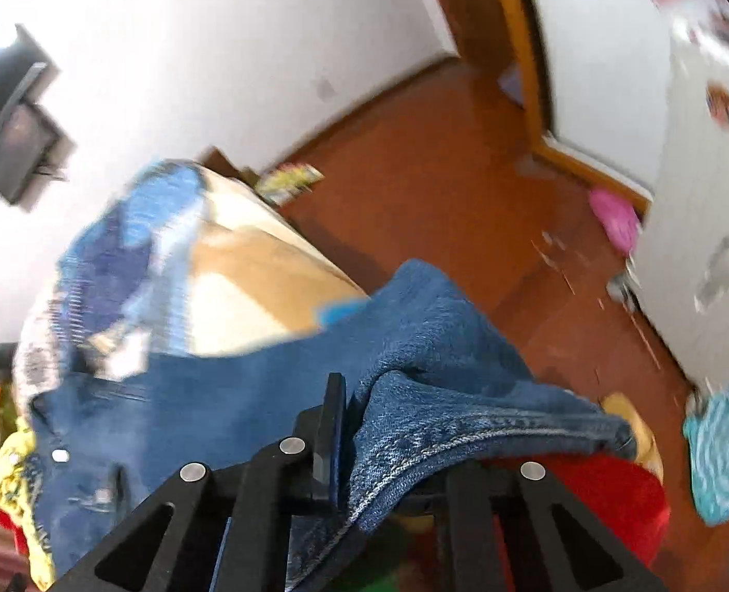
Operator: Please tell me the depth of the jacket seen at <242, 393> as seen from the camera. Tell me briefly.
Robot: 7.4 in or so.
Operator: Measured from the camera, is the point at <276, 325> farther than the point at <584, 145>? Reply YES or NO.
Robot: NO
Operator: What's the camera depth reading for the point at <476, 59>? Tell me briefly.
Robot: Around 53.4 in.
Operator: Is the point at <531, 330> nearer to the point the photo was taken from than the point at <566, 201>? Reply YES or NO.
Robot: YES
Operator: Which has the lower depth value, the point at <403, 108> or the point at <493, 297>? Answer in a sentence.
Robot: The point at <493, 297> is nearer.
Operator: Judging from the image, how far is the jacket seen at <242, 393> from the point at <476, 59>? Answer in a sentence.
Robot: The distance is about 77.0 in.
